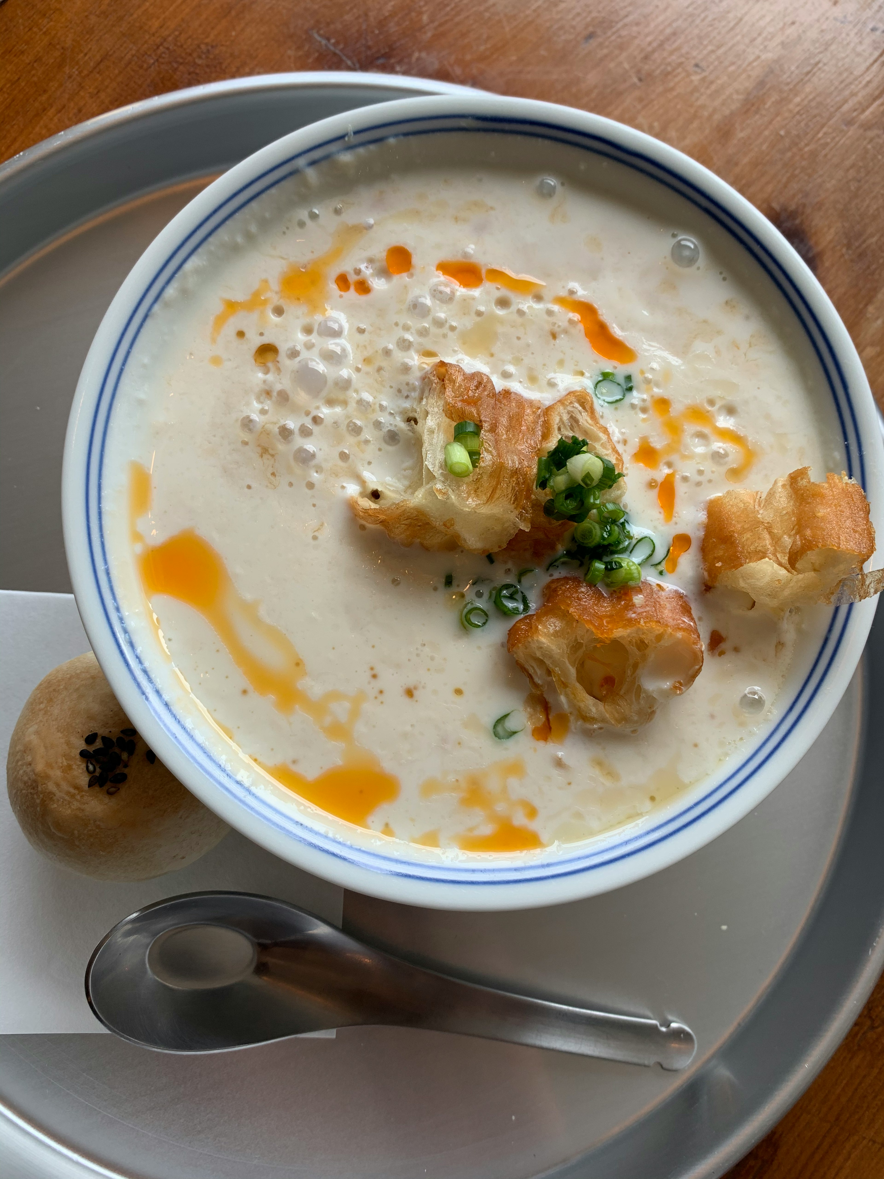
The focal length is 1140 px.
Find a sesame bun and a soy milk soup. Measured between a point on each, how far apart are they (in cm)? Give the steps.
Sesame bun: pixel (98, 785), depth: about 24.8 cm
Soy milk soup: pixel (344, 416), depth: about 24.2 cm
Gap across the image: about 9.6 cm
Depth gap = 24.8 - 24.2 = 0.6 cm
Distance = sqrt(gap across the image^2 + depth gap^2) = sqrt(9.6^2 + 0.6^2) = 9.6 cm
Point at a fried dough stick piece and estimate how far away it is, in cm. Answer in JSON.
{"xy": [496, 472], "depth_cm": 22.6}
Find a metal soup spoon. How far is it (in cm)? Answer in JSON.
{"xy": [317, 987], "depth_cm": 26.5}
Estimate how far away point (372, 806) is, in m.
0.24
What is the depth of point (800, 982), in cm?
27.8
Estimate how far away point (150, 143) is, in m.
0.28
